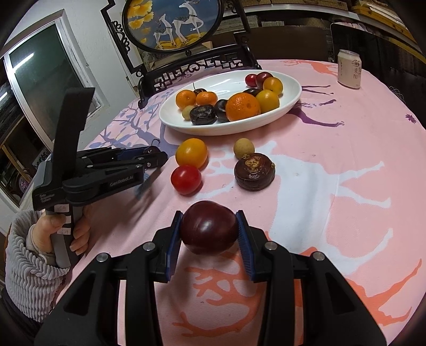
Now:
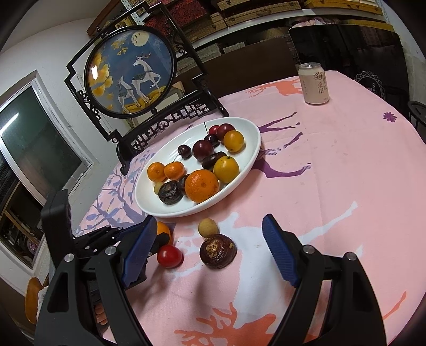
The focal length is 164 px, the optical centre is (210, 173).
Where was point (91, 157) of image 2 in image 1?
[103, 98]
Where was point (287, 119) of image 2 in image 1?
[322, 88]
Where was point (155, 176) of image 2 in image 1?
[184, 102]
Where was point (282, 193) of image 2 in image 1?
[319, 136]
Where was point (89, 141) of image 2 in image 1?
[104, 82]
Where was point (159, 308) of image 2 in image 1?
hidden
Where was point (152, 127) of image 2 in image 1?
[182, 68]
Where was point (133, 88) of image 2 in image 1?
[172, 27]
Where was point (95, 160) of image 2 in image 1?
[106, 102]
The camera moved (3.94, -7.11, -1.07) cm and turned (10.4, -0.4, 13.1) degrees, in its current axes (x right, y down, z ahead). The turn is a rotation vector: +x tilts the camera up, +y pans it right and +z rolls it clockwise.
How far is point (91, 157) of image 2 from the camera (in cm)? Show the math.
Same point in image 1: (103, 98)
Lens distortion: too large to triangulate
Depth ≈ 113.3 cm
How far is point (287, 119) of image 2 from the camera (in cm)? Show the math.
Same point in image 1: (322, 88)
Lens distortion: too large to triangulate
Depth ≈ 29.4 cm
